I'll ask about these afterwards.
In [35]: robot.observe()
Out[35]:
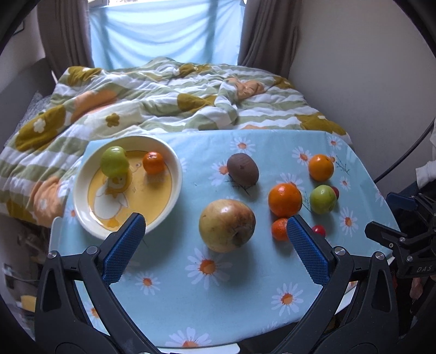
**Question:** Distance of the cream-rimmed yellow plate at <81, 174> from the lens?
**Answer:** 232 millimeters.

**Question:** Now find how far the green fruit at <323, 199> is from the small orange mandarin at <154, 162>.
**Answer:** 287 millimeters.

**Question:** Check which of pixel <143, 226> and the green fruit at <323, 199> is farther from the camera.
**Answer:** The green fruit at <323, 199>.

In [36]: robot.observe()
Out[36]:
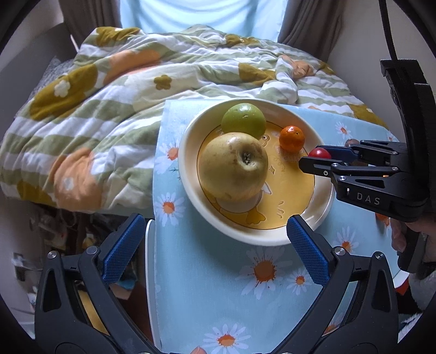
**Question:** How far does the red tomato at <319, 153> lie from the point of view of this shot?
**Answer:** 163 millimeters.

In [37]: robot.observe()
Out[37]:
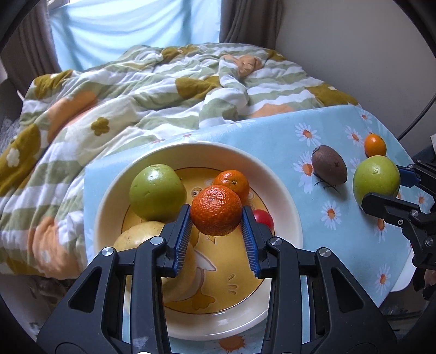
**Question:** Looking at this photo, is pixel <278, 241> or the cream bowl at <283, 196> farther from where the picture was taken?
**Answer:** The cream bowl at <283, 196>.

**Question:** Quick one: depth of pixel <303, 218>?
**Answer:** 179 millimeters.

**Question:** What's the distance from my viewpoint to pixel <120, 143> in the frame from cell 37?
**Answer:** 444 millimeters.

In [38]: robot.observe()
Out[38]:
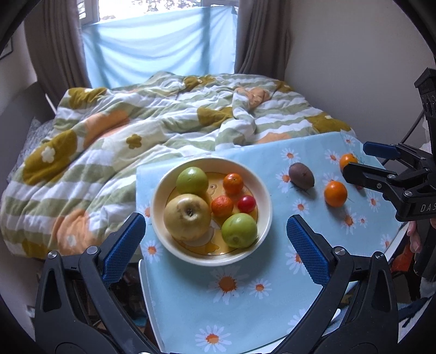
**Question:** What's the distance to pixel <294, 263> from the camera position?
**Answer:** 228 millimeters.

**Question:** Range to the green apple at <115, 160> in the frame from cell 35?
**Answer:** 237 millimeters.

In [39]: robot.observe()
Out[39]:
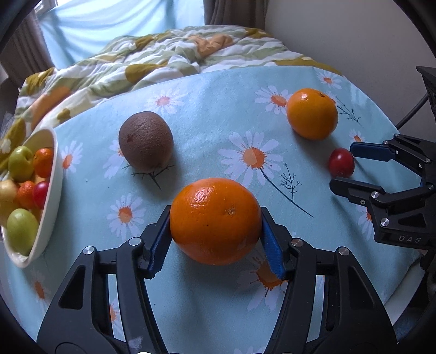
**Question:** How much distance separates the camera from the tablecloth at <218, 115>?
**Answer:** 181 millimeters.

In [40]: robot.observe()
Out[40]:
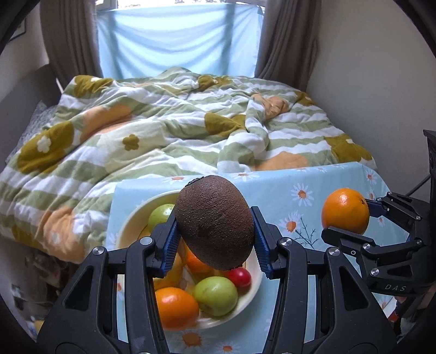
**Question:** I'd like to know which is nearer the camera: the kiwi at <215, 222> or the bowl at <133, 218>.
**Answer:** The kiwi.

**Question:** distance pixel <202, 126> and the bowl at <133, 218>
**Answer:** 493 millimeters.

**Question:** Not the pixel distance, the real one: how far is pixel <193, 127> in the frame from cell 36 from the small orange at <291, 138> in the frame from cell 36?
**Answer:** 128 millimeters.

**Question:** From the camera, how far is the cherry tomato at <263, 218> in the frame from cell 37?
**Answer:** 149 millimeters.

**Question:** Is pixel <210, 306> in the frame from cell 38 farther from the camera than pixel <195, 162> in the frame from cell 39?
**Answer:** Yes.

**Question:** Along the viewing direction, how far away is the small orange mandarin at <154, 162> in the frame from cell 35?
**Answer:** 260 millimeters.

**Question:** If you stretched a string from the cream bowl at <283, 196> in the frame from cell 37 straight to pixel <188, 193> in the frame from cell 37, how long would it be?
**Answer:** 101 millimeters.

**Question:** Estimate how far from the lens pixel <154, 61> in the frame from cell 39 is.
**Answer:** 590 millimeters.

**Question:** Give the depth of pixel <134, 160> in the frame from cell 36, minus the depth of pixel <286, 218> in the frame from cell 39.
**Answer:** 258 millimeters.

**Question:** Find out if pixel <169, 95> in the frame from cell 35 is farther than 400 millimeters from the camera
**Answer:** Yes.

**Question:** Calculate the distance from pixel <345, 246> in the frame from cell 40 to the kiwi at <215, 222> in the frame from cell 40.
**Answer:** 112 millimeters.

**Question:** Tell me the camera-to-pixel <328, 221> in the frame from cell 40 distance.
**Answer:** 126 millimeters.

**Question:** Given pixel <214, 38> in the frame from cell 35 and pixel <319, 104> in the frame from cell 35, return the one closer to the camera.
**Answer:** Pixel <319, 104> in the frame from cell 35.

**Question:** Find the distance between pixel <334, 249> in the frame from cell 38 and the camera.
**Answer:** 63 millimeters.

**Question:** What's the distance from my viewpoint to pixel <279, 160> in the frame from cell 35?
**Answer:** 337 millimeters.

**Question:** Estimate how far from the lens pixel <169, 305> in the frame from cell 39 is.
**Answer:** 93 millimeters.

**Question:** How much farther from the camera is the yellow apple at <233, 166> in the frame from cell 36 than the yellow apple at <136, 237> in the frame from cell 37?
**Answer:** 43 millimeters.

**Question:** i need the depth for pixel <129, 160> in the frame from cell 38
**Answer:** 598 millimeters.

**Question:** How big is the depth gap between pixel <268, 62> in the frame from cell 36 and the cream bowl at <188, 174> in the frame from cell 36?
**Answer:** 543 millimeters.

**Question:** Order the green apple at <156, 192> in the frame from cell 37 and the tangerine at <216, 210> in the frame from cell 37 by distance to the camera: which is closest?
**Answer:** The tangerine.

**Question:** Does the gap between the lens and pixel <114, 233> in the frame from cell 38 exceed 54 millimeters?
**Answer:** Yes.

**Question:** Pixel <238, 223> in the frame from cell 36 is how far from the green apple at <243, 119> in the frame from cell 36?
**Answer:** 115 millimeters.

